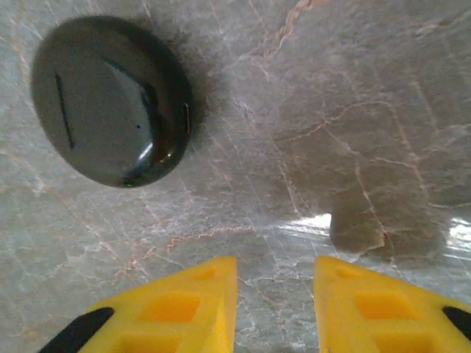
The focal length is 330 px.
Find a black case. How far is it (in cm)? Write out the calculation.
Pixel: (110, 110)
Edge pixels: (60, 26), (166, 174)
Size in the image = sqrt((166 - 60)^2 + (174 - 26)^2) = 182 px
Real size ≈ 4.7 cm
Depth = focal length * real size / size in the image = 330 * 4.7 / 182 = 8.5 cm
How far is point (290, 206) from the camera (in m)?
0.101
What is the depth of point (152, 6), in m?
0.092
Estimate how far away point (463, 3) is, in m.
0.067
